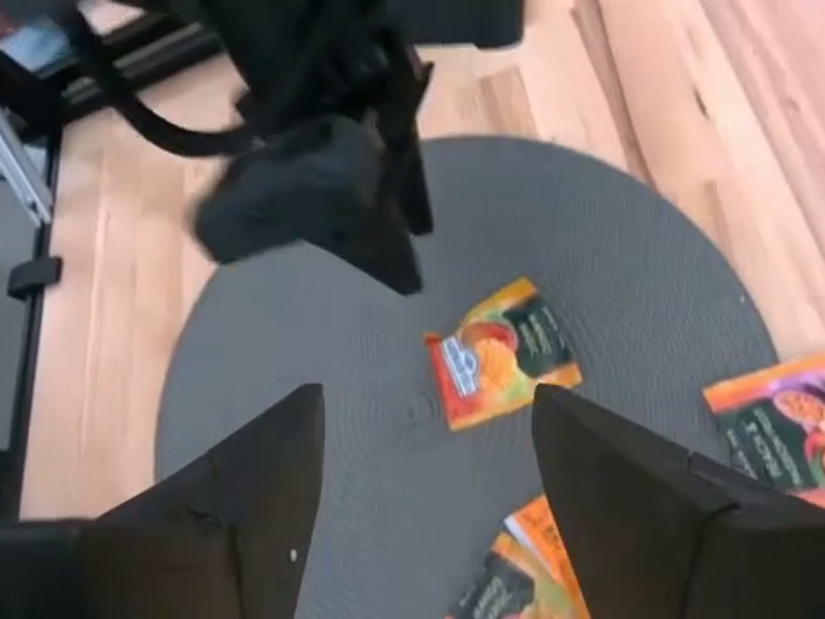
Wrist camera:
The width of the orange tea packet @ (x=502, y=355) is 7.4 centimetres.
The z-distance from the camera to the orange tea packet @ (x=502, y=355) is 31.4 centimetres.
